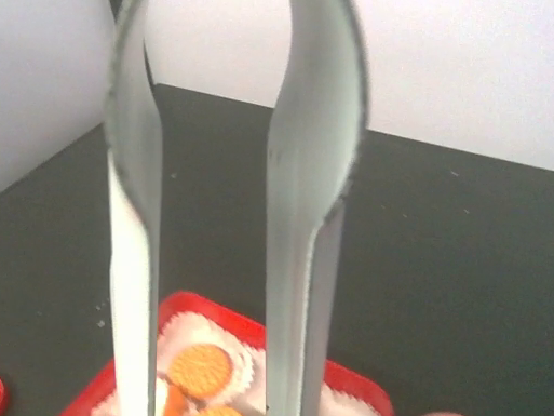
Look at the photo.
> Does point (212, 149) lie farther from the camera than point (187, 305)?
Yes
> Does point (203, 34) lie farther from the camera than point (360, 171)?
Yes
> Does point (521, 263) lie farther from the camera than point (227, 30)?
No
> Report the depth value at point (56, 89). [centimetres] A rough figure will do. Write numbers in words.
Sixty-seven centimetres
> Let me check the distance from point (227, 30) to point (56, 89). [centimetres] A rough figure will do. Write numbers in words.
Twenty-seven centimetres
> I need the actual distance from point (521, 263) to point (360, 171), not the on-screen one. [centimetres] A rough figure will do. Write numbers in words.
Nineteen centimetres
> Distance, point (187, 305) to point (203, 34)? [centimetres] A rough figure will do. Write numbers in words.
Forty-eight centimetres
